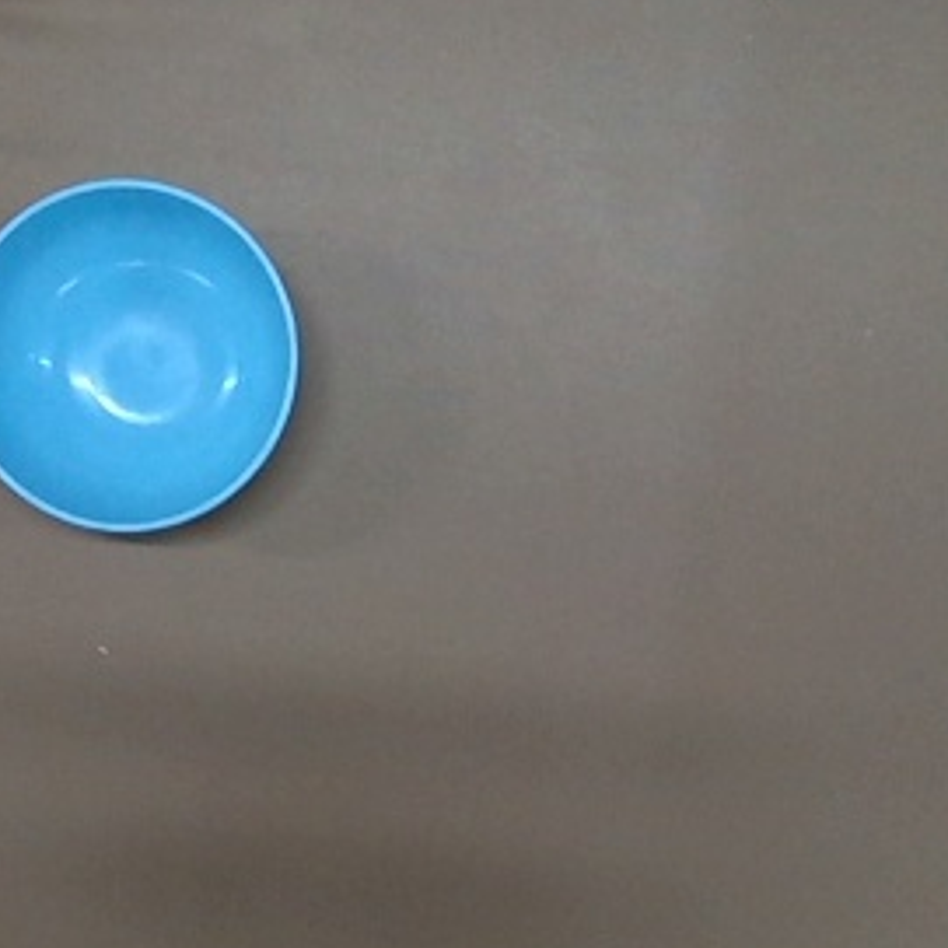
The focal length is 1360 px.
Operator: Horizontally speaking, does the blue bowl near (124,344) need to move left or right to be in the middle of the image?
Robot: right
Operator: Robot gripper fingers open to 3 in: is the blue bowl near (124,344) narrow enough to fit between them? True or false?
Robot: false
